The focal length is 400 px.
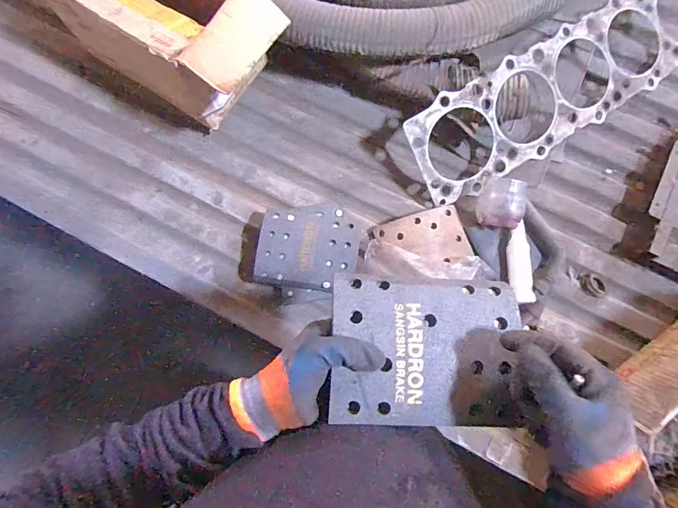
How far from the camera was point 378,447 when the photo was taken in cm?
35.9

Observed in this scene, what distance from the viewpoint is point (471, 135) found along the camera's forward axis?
2.810 ft

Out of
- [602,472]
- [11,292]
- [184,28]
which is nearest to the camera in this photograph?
[602,472]

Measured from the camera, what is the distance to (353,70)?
34.49 inches

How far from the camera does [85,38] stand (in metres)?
0.90

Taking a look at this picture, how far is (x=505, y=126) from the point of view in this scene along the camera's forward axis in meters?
0.89

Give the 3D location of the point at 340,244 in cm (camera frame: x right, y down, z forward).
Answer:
(0.3, -1.8, 79.8)

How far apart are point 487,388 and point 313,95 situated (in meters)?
0.76

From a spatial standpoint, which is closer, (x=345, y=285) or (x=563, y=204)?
(x=345, y=285)

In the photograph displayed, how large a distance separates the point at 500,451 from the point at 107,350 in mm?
733

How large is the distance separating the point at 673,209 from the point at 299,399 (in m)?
0.88

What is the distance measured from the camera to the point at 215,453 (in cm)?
36.3

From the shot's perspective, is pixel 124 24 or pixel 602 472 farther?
pixel 124 24

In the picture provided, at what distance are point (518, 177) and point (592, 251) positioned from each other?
0.22m

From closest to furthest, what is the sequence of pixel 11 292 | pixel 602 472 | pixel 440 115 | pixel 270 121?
pixel 602 472, pixel 11 292, pixel 440 115, pixel 270 121

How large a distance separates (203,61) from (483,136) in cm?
58.6

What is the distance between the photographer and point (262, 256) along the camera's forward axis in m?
0.80

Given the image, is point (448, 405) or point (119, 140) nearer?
point (448, 405)

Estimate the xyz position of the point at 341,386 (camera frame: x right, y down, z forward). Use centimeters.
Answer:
(0.3, 12.8, 38.1)

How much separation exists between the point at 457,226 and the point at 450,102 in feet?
0.83

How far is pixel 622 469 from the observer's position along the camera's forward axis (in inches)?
11.57

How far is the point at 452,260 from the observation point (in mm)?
810

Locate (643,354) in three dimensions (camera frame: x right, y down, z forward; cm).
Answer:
(61.1, 20.2, 79.5)
